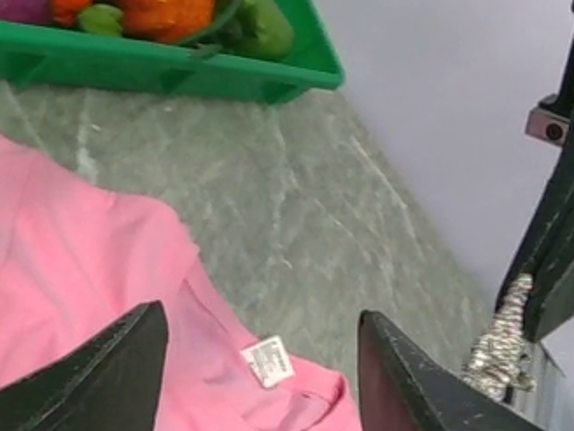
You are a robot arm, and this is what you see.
Q: What is the Euclidean distance between the surface at <494, 32> and the brooch at <499, 342>?
A: 627 millimeters
Q: Does the brooch at <499, 342> or the surface at <14, 247> sit farther from the camera?
A: the surface at <14, 247>
Q: Straight-line distance, the surface at <67, 247> to the surface at <14, 247>?
A: 34 millimeters
Q: Of the two, the surface at <233, 97> and the surface at <37, 0>, which one is farther back?
A: the surface at <233, 97>
Q: Looking at this photo, would you say the surface at <67, 247> is nearer to the camera than the surface at <317, 118>? Write 1 for yes and 0 for no.
A: 1
Q: State how much farther from the camera the surface at <494, 32> is than the surface at <198, 163>.
A: 189 millimeters
Q: how far the surface at <233, 97> from the surface at <37, 0>
A: 219 millimeters
Q: Roughly how far is the surface at <198, 163> from the surface at <317, 118> in the actual scene?
A: 203 millimeters
